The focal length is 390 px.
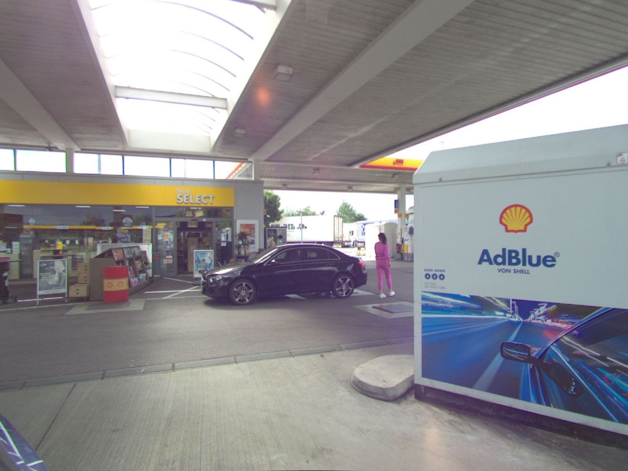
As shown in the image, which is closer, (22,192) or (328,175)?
(22,192)

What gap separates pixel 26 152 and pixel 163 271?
6.54 meters

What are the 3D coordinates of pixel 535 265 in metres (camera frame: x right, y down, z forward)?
(1.74, 0.23, 3.07)

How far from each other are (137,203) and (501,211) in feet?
49.1

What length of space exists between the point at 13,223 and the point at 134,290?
15470 mm

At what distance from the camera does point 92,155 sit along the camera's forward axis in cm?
1532

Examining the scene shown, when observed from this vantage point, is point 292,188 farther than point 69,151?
Yes

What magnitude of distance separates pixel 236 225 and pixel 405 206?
13.3m

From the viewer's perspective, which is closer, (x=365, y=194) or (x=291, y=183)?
(x=291, y=183)

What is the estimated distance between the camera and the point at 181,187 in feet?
52.9

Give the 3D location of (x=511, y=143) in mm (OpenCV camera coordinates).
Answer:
(1622, -739, 3214)

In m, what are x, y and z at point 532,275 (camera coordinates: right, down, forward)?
(1.72, 0.31, 3.09)

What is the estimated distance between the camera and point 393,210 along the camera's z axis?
26.0 metres

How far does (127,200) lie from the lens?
605 inches

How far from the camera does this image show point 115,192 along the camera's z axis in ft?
49.9

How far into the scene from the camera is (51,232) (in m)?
22.4

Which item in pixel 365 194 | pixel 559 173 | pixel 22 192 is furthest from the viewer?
pixel 365 194

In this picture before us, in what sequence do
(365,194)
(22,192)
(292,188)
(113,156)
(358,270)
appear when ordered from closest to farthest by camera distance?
(358,270), (22,192), (113,156), (292,188), (365,194)

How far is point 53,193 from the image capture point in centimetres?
1448

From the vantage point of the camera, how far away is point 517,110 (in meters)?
3.10

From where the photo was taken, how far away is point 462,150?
11.4ft

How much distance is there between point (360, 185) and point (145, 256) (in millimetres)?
15136

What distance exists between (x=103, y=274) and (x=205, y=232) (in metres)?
12.6
